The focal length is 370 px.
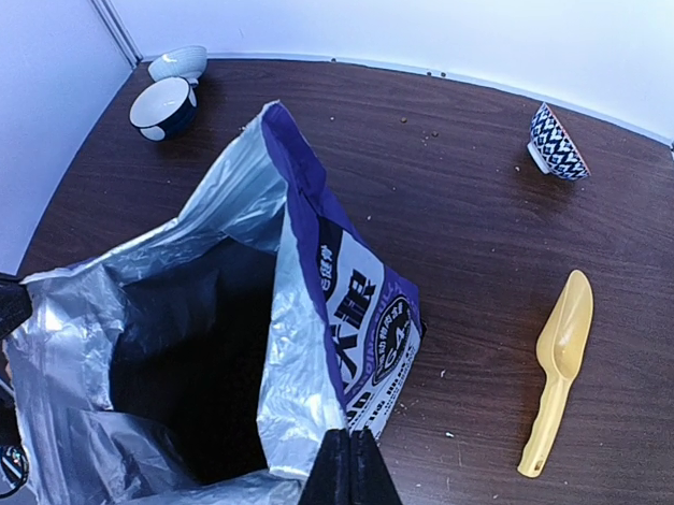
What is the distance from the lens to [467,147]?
0.483m

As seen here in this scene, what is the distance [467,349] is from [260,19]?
0.625 m

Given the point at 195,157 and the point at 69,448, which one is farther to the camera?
the point at 195,157

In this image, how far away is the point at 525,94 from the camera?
20.52 inches

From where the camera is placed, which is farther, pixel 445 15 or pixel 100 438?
pixel 445 15

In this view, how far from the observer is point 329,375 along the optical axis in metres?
0.105

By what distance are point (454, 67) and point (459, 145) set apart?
7.05 inches

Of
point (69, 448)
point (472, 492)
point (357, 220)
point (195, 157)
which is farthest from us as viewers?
point (195, 157)

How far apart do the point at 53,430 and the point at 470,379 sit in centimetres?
37.5

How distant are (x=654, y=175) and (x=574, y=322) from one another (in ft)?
1.175

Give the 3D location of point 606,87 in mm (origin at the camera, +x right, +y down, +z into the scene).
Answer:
(456, -279, 455)

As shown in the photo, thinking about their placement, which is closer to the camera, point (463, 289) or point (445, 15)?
point (463, 289)

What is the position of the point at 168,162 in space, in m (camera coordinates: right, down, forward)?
(-0.270, -0.142, 0.528)

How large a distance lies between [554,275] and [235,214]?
1.330 feet

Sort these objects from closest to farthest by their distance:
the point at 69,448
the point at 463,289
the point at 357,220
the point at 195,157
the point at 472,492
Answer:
the point at 69,448 < the point at 472,492 < the point at 463,289 < the point at 357,220 < the point at 195,157

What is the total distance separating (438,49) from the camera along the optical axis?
0.527 m

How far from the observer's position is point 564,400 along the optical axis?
1.012 ft

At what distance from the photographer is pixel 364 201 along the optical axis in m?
0.463

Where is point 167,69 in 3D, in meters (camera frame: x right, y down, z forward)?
(-0.290, -0.310, 0.520)

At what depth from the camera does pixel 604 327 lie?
1.195 feet

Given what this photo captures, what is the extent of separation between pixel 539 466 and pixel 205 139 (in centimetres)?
63.5

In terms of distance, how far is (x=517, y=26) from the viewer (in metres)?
0.432

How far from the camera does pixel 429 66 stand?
563mm
